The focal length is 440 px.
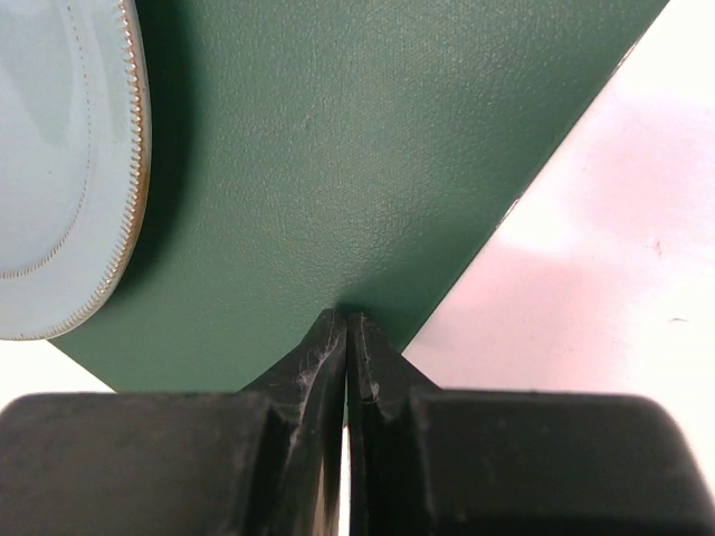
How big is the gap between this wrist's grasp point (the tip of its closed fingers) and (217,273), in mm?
53

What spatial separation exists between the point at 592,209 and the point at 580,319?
0.03 metres

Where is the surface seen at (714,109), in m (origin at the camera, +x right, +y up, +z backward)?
(0.080, 0.035, -0.097)

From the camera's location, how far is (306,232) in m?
0.14

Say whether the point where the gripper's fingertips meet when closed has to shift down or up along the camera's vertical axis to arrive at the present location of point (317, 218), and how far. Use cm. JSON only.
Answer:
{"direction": "up", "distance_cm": 3.4}

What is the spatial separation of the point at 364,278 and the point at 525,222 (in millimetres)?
52

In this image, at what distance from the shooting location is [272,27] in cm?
12.6

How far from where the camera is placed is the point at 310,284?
151 mm

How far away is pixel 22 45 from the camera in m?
0.15

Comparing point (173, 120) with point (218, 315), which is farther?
point (218, 315)

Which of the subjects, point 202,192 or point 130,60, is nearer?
point 130,60

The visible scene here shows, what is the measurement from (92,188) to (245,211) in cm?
5.3

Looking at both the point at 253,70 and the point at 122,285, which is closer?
the point at 253,70

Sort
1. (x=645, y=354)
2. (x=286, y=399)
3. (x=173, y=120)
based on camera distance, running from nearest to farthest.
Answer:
1. (x=286, y=399)
2. (x=645, y=354)
3. (x=173, y=120)

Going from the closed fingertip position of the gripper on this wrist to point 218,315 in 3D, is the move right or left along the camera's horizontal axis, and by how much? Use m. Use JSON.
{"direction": "left", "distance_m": 0.050}

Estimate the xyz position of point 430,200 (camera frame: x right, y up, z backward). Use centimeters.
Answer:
(2.2, 1.9, -12.7)

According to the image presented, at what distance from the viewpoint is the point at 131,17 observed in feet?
0.39

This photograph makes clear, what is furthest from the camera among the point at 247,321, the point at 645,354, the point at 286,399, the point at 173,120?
the point at 247,321

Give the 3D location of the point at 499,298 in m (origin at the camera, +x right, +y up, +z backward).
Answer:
(0.043, -0.010, -0.130)

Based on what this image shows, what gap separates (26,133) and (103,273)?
62mm

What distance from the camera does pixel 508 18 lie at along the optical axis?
10.7cm

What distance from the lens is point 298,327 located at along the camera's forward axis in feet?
0.52

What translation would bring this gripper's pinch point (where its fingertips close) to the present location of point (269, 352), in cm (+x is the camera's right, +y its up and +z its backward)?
(-3.0, -1.5, -1.9)

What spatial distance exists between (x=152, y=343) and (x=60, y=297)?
0.130 feet

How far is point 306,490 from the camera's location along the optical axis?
5.8cm

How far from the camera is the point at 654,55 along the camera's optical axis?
0.10 metres

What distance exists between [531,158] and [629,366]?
0.217 feet
